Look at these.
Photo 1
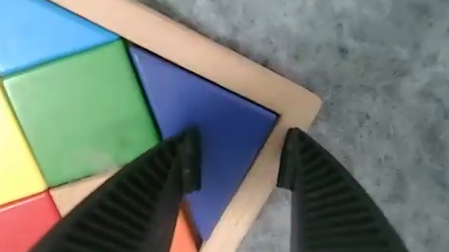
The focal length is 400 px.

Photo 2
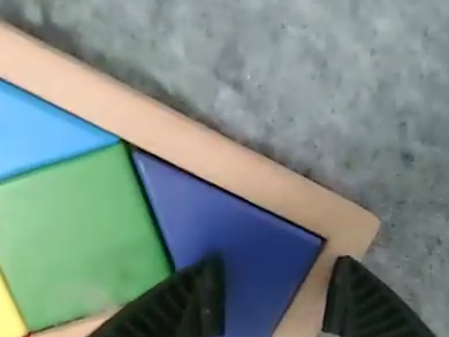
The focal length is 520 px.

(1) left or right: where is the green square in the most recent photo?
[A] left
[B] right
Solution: A
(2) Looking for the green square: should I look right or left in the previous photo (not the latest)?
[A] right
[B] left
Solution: B
